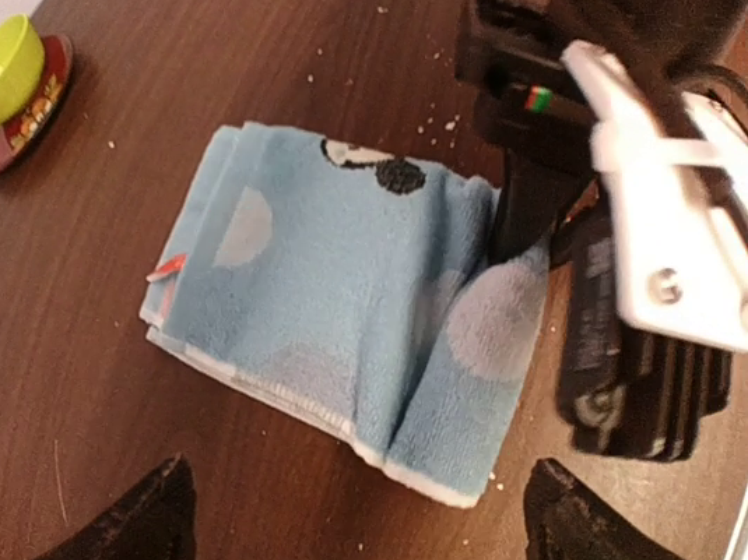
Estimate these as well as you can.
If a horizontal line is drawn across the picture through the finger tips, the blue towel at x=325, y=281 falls above it.
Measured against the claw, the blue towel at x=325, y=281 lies left.
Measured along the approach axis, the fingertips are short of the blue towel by 12.0 cm.
